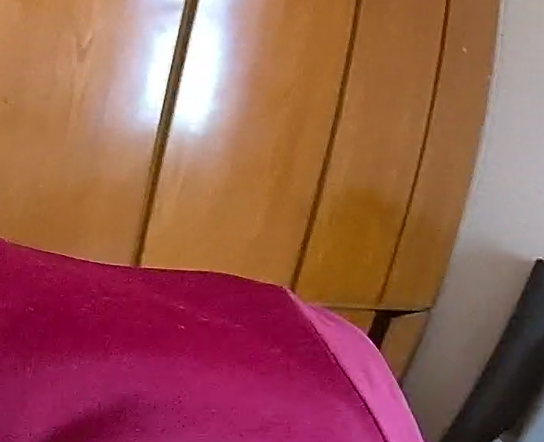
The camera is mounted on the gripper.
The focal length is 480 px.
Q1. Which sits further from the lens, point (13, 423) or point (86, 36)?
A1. point (86, 36)

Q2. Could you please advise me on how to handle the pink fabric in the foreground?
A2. Grip a loose fold of it gently and lift slowly so that it doesn't snag or stretch.

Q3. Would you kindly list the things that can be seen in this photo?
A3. There is deep pink fabric, shiny brown wooden panelling, a pale wall and a dark slanted object at the right edge.

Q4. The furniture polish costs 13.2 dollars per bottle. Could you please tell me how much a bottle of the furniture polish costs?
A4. 13.2 dollars

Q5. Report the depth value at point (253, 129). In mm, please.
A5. 900 mm

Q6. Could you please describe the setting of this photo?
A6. It appears to be indoors, in a room with a plain light-coloured wall.

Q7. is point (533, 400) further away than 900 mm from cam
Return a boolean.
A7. true

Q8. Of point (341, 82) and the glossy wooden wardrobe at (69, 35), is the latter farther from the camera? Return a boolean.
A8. false

